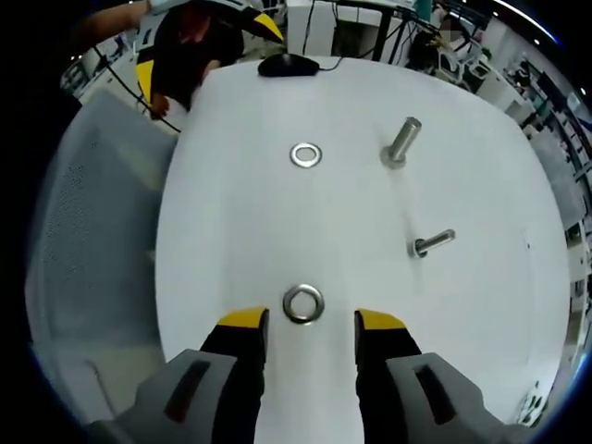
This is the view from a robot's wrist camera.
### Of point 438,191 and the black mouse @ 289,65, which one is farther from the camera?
the black mouse @ 289,65

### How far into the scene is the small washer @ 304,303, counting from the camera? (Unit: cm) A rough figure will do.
16 cm

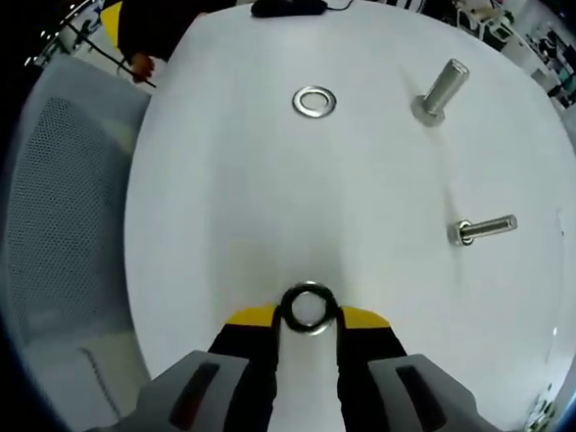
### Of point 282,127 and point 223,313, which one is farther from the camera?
point 282,127

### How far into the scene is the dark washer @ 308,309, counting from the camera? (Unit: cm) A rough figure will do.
12 cm

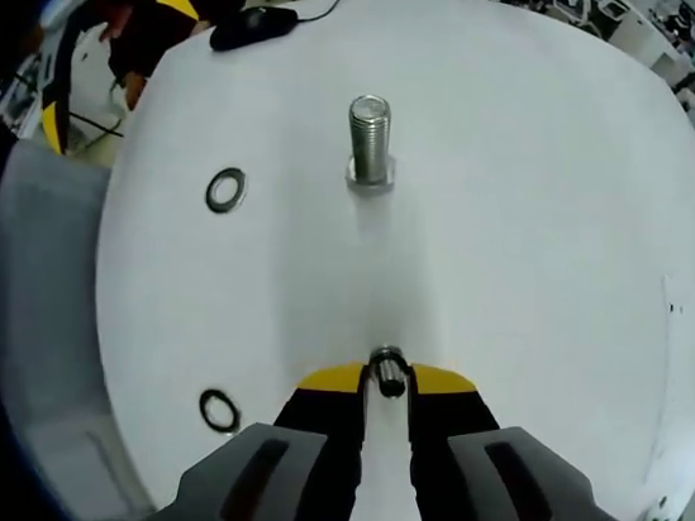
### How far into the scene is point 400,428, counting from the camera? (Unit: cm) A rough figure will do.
14 cm

